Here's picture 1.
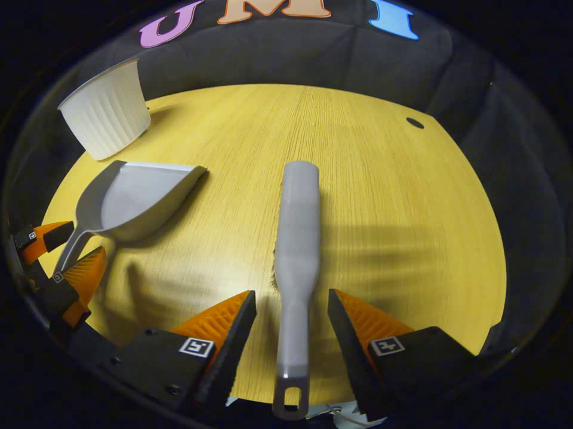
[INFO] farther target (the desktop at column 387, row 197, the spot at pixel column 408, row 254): The desktop at column 387, row 197
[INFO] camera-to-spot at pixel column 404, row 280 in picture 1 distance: 19.2 centimetres
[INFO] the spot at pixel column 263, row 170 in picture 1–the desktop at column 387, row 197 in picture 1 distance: 17.7 centimetres
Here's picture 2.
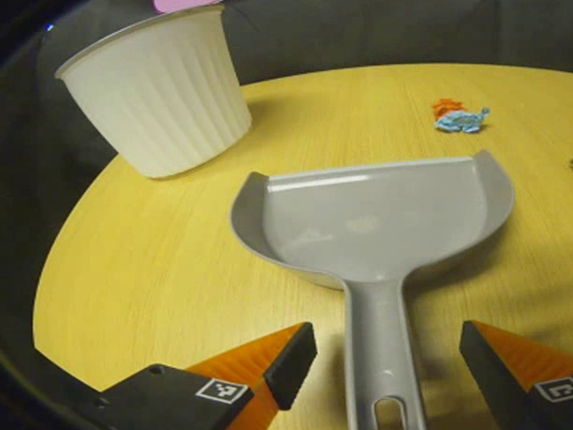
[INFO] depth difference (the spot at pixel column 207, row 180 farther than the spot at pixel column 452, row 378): 22.6 centimetres
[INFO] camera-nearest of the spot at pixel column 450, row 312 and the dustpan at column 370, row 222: The spot at pixel column 450, row 312
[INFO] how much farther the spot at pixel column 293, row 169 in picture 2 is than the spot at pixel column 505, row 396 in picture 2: 25.1 centimetres
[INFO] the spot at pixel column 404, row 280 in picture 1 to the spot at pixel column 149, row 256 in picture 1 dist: 31.3 centimetres
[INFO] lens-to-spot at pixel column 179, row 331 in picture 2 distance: 21.0 centimetres
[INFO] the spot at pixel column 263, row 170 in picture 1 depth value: 26.6 centimetres
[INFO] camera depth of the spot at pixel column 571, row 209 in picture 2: 16.0 centimetres
